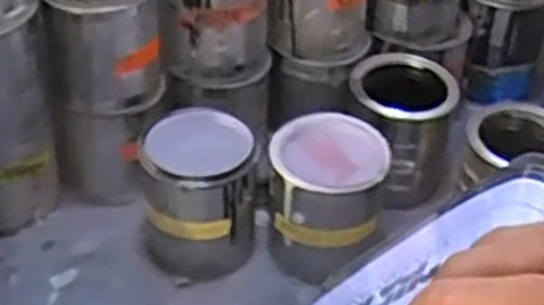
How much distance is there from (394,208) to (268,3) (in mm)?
232

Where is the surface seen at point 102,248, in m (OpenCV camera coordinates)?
(-0.150, 0.085, 0.813)

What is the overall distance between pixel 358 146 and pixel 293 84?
142 mm

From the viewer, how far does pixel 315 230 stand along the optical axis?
76.0 cm

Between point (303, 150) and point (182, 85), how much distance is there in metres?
0.145

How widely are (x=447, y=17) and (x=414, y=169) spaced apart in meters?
0.166

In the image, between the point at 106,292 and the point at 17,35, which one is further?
the point at 106,292

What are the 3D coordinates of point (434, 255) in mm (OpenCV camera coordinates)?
(71, 45, 395)

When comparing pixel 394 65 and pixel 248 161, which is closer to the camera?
pixel 248 161

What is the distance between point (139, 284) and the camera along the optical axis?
0.786 meters

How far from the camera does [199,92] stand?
0.846 meters

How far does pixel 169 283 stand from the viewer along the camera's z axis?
786 mm

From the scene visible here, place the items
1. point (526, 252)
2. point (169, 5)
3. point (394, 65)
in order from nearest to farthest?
point (526, 252)
point (169, 5)
point (394, 65)

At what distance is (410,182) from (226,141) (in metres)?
0.190

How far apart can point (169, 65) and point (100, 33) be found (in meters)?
0.097

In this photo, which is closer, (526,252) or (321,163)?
(526,252)

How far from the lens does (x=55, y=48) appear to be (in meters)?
0.768

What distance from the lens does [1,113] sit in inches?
29.36

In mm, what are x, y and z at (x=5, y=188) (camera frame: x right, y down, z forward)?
(-230, 31, 791)

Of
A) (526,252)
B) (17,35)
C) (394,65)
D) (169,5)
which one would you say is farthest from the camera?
(394,65)

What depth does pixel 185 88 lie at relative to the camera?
844 mm

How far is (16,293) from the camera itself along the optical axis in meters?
0.773

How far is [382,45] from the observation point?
91.1cm
